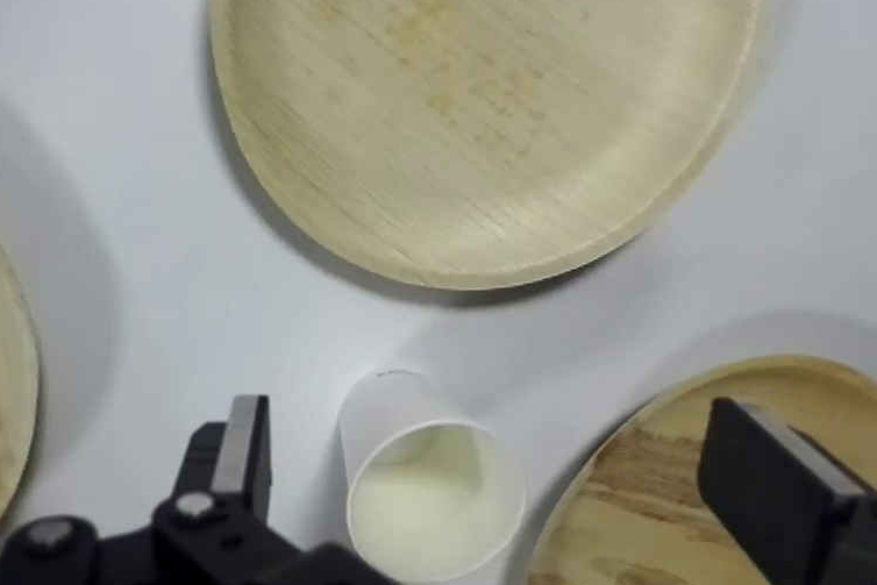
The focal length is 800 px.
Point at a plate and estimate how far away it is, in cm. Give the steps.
Position in the image: (479, 62)
Endpoints: (223, 98), (736, 98)
Size in the image = 736 - 223 = 513 px
Actual size ≈ 23.3 cm
Distance from the camera = focal length × actual size / size in the image = 800 × 23.3 / 513 = 36.3 cm
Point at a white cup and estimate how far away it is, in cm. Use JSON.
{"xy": [437, 492], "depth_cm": 40.7}
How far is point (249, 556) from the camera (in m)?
0.103
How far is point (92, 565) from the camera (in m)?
0.104
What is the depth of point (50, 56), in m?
0.338
